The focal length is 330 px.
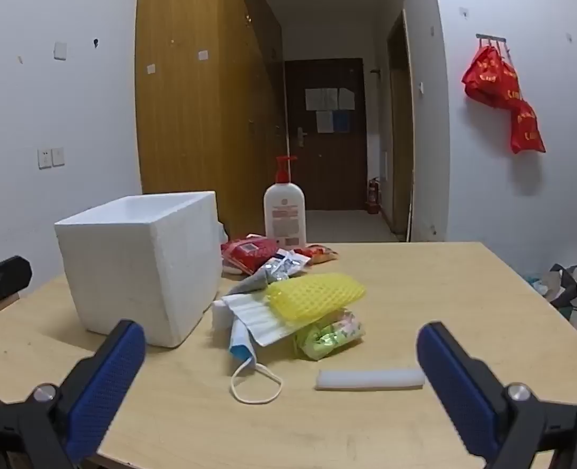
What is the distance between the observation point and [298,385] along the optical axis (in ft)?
0.989

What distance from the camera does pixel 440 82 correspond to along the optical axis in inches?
61.12

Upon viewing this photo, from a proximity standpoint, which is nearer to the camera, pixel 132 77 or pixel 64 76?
pixel 64 76

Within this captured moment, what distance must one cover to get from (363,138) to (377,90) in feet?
2.214

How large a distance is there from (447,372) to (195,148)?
76.23 inches

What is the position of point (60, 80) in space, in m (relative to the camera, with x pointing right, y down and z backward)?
(-1.080, -0.730, -1.137)

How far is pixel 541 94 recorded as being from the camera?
1336mm

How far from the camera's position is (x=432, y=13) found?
1.442 m

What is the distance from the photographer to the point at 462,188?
1.583 m

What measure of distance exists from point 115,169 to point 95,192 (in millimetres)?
227

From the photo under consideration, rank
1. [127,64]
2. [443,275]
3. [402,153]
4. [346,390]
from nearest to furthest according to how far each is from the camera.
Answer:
[346,390] → [443,275] → [127,64] → [402,153]

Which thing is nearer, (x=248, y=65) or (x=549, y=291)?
(x=549, y=291)

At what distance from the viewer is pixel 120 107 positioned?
1650 millimetres

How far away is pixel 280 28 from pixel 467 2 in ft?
9.712

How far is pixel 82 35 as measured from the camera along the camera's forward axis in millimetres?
1208

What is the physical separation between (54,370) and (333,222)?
11.901 ft

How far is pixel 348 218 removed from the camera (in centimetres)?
397.3

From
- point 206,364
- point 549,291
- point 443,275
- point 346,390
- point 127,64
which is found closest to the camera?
point 346,390

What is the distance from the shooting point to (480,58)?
131.4cm

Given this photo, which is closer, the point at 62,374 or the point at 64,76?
the point at 62,374

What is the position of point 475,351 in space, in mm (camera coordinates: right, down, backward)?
(220, 137, -319)

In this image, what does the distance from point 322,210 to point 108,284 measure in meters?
4.096

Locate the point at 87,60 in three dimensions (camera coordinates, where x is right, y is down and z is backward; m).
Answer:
(-1.053, -0.912, -1.293)
